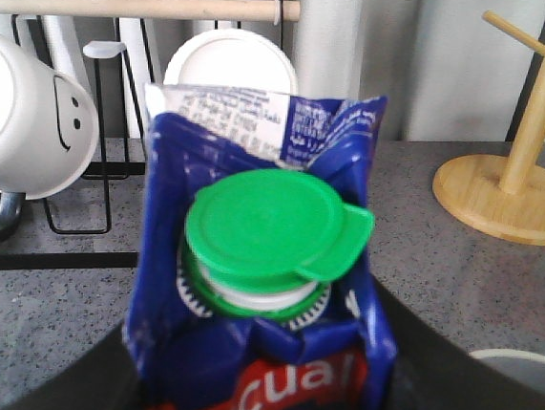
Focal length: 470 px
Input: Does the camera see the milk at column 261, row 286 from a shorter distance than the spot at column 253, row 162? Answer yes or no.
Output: yes
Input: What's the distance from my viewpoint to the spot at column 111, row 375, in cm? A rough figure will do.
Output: 7
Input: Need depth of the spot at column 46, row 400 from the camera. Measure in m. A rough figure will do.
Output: 0.07
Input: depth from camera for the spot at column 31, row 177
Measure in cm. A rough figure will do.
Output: 29
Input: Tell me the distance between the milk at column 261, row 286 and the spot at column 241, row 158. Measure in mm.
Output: 31
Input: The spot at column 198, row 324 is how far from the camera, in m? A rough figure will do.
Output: 0.08
